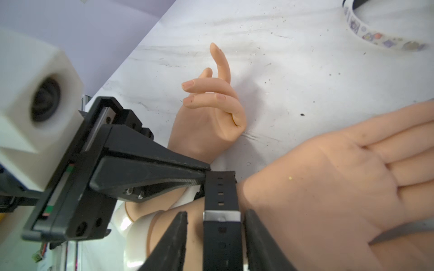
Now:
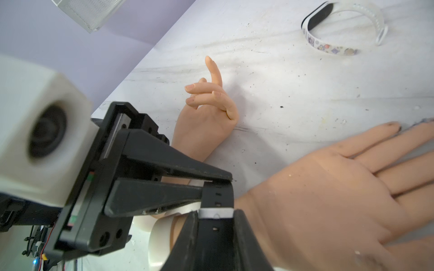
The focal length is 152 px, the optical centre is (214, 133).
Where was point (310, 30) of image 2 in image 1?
[355, 9]
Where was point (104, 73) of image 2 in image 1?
[106, 49]
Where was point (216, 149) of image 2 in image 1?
[218, 156]
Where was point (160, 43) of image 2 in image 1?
[166, 16]
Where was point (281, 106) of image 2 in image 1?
[302, 114]
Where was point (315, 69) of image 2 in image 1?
[355, 68]
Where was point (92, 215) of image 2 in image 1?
moved
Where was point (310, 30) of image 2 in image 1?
[355, 10]
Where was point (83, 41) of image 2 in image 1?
[81, 11]
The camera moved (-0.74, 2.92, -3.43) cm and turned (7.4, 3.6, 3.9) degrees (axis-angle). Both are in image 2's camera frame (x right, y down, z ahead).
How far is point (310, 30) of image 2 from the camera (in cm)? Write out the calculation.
Match in image 1: (355, 10)
Lens distortion: small, but non-square pixels can throw off triangulation
Depth: about 23.1 cm
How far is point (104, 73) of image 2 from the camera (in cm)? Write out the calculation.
Match in image 1: (106, 49)
Lens distortion: small, but non-square pixels can throw off triangulation
Depth: about 48.2 cm
